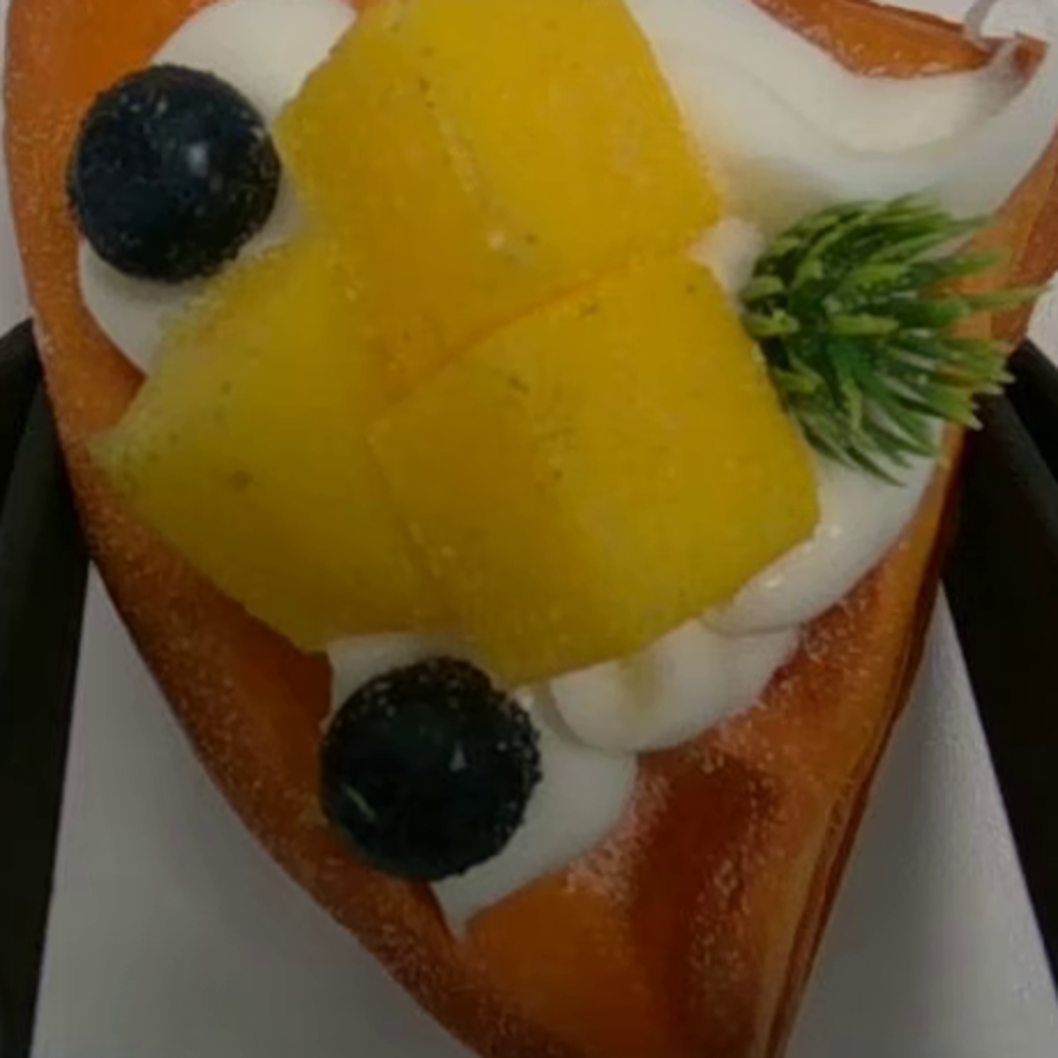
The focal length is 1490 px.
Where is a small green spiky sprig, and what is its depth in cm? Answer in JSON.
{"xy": [858, 310], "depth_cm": 9.1}
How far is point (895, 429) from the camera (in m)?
0.092
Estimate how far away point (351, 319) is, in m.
0.084
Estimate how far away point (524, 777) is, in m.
0.090
